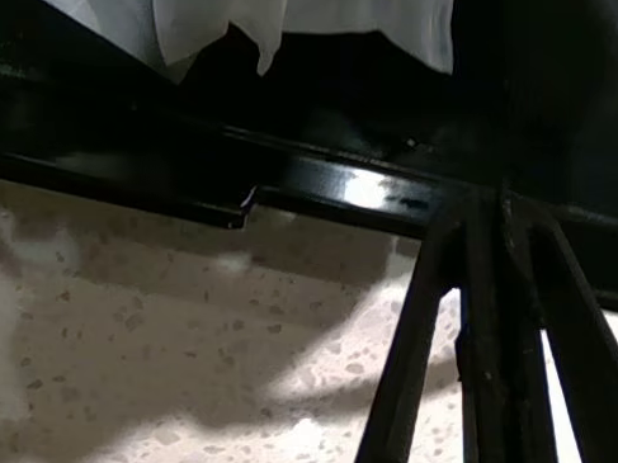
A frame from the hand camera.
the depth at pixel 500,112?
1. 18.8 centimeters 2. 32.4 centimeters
1. 18.8 centimeters
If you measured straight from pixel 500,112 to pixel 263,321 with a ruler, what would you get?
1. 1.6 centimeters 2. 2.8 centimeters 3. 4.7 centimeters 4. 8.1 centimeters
4. 8.1 centimeters
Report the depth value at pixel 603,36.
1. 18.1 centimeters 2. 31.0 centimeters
1. 18.1 centimeters
